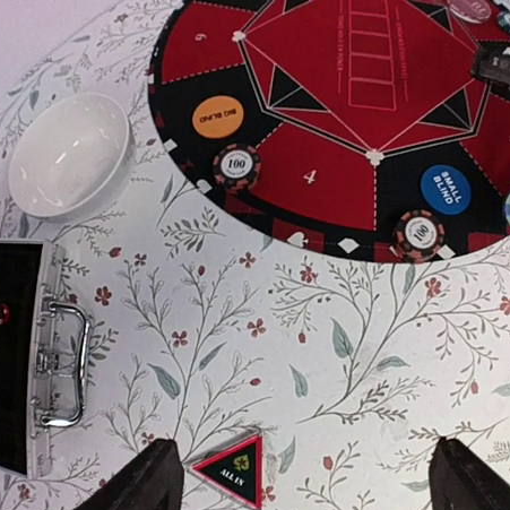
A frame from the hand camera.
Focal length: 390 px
From the viewpoint of someone standing in front of the camera but facing toward the lens, on which side, right or left, does the orange disc at 219,113 sit relative to the blue disc at 446,187? Answer in JSON.
Answer:
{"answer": "right"}
Turn the photo upside down with a half-turn. Is the orange disc at 219,113 then to the right or left of the blue disc at 446,187? Answer in JSON.
Answer:
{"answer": "right"}
To back away from the white bowl at 71,164, should the gripper move toward the left or right side of the image? Answer in JSON.
Answer:
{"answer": "right"}
